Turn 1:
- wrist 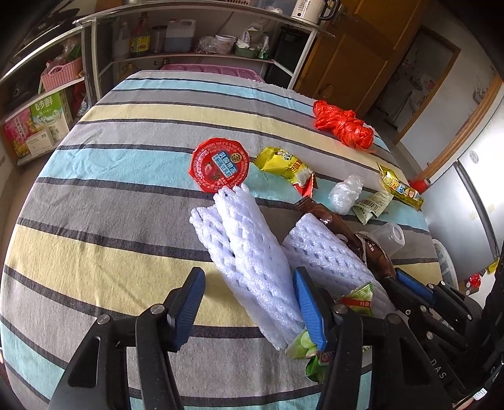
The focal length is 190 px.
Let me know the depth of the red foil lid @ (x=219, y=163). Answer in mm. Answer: Around 140 millimeters.
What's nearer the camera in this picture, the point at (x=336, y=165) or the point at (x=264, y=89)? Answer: The point at (x=336, y=165).
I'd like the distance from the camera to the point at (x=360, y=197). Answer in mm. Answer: Around 210 millimeters.
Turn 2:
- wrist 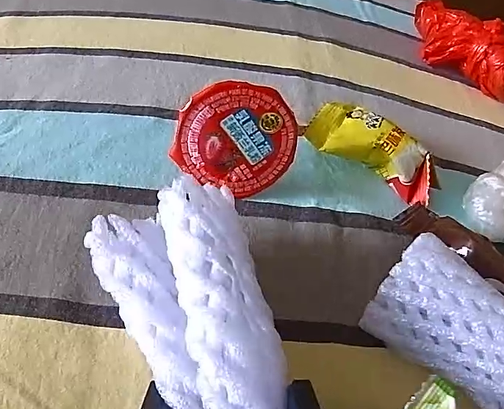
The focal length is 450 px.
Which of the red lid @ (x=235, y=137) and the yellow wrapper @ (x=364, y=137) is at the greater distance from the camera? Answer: The yellow wrapper.
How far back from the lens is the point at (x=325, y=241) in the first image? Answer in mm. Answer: Around 123 millimeters.
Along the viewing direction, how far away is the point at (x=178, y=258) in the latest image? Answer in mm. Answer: Around 113 millimeters.
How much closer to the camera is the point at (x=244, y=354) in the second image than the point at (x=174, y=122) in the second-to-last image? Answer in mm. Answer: 92 millimeters.
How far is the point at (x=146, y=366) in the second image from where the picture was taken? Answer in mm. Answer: Around 127 millimeters.
